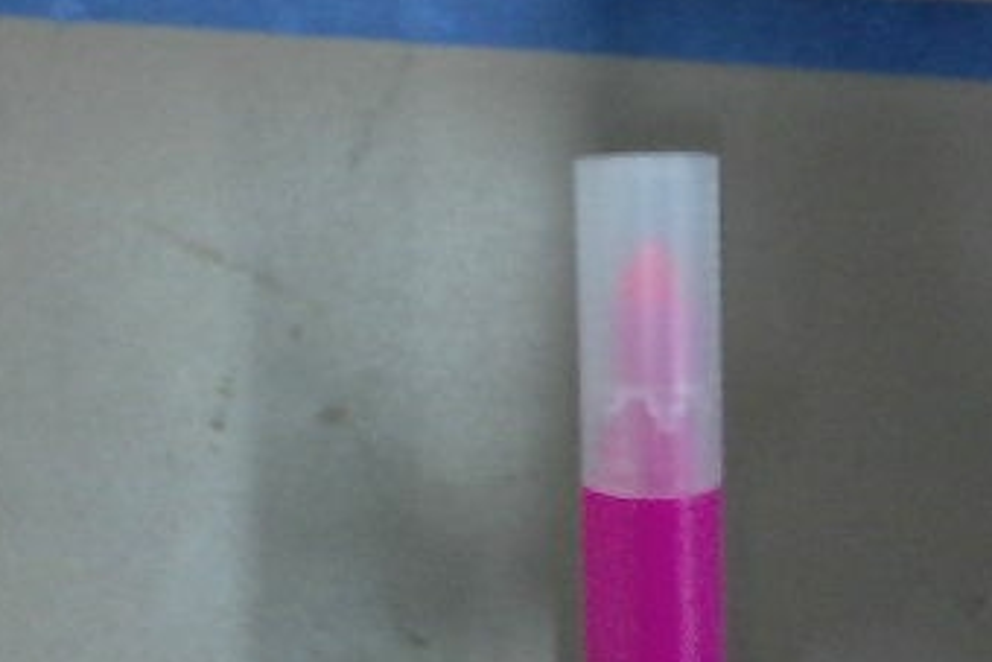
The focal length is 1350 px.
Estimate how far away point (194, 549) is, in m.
0.180
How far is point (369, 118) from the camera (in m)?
0.175
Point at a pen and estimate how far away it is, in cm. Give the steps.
Position in the image: (646, 205)
Endpoints: (586, 578), (723, 576)
Span in the image = √((723 − 586)² + (578 − 576)²) = 137 px
Real span ≈ 1.5 cm
Distance = focal length × real span / span in the image = 1350 × 1.5 / 137 = 14.8 cm
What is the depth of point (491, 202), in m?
0.175
